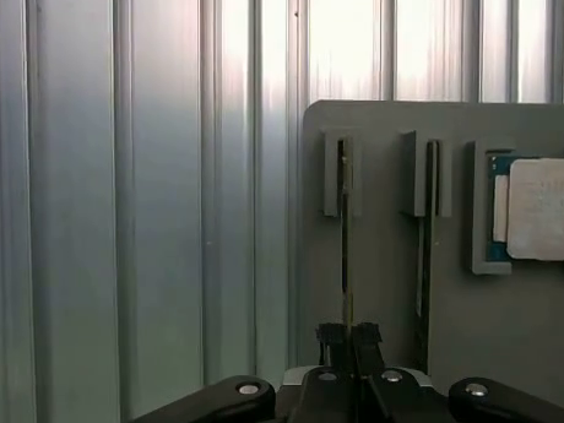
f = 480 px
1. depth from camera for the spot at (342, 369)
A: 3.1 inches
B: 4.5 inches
B: 4.5 inches
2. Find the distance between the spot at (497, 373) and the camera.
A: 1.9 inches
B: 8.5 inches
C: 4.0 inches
B: 8.5 inches
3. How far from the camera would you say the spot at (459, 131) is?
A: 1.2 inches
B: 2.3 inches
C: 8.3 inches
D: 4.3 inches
C: 8.3 inches
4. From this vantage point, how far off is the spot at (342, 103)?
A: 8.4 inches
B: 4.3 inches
A: 8.4 inches
